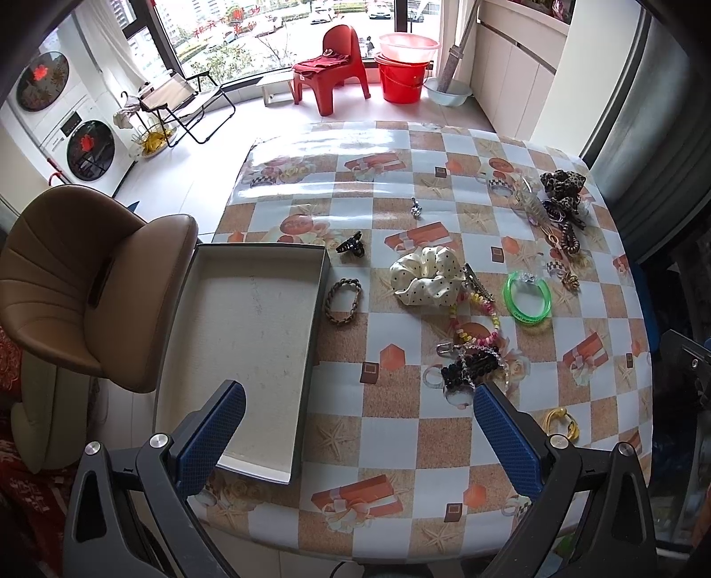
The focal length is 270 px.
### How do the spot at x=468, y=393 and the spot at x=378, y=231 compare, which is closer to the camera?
the spot at x=468, y=393

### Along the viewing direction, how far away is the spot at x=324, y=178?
43.7 centimetres

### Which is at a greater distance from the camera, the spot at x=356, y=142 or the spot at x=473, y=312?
the spot at x=356, y=142

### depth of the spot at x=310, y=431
29.7 centimetres

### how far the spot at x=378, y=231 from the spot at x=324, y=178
15.0 centimetres

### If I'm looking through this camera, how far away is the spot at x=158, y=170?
142.9 centimetres

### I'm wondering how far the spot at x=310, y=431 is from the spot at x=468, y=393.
19.4 centimetres

